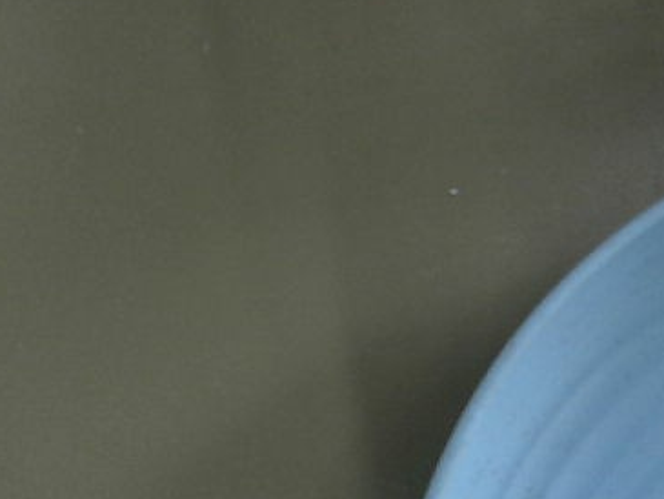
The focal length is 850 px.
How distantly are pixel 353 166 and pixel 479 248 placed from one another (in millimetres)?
34

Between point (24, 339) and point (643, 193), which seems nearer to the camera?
point (24, 339)

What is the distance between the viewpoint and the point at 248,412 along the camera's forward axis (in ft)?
0.59

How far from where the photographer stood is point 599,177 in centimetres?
19.5

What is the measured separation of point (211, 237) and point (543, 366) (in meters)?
0.07

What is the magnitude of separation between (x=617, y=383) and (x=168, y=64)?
0.389ft

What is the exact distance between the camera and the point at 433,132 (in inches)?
7.50

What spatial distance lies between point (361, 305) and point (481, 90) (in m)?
0.06

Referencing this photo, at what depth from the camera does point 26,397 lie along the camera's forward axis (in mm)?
175

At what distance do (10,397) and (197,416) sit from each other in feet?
0.13

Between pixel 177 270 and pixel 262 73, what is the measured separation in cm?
4.6

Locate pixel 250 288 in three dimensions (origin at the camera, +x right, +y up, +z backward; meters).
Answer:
(-0.018, -0.009, -0.183)

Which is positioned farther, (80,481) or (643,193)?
(643,193)

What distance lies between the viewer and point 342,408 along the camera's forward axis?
184 millimetres

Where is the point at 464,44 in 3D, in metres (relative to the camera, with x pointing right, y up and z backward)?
(0.030, 0.046, -0.193)

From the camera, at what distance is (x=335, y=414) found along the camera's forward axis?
0.18 m

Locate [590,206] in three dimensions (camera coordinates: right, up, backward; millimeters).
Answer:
(59, 10, -195)

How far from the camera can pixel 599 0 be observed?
198mm

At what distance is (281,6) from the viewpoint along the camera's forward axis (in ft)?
0.61

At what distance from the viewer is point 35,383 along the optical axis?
0.577ft
